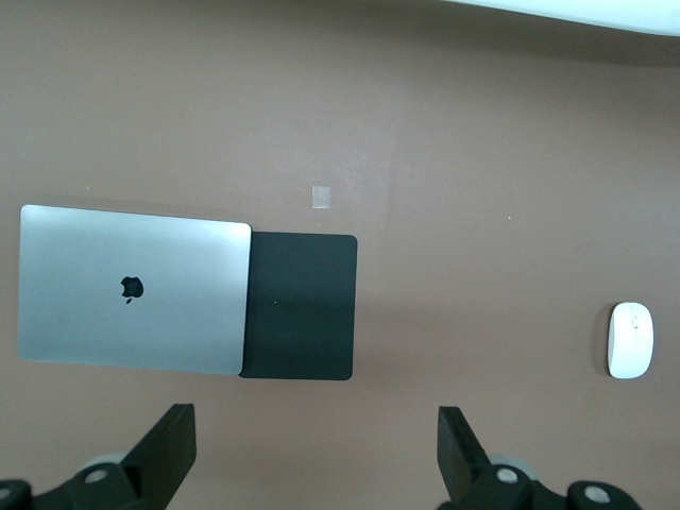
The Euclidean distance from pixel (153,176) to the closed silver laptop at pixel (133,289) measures 155 millimetres.
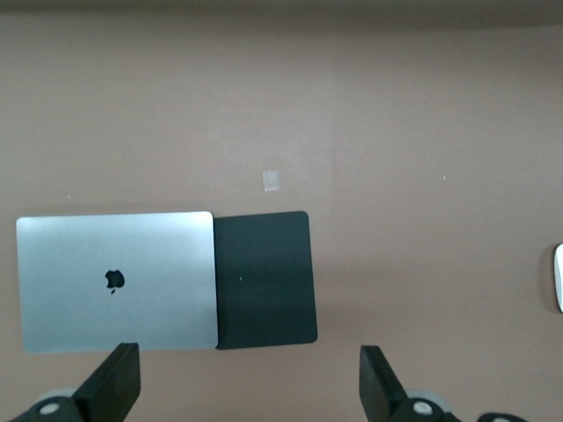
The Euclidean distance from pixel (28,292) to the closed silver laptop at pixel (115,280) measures 136 millimetres.
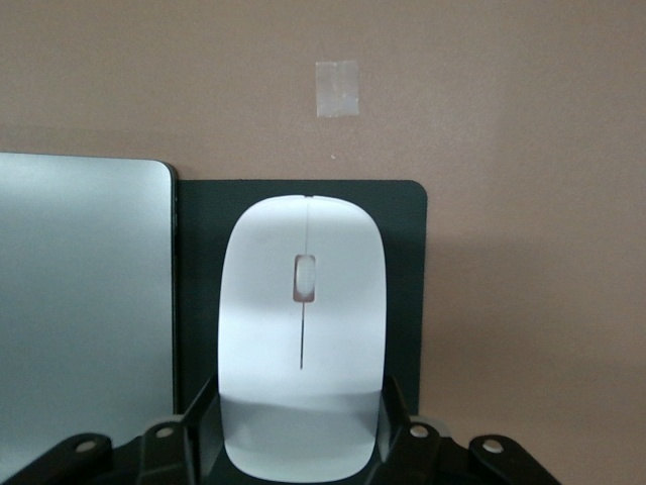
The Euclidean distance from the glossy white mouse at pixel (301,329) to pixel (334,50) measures 159 millimetres.
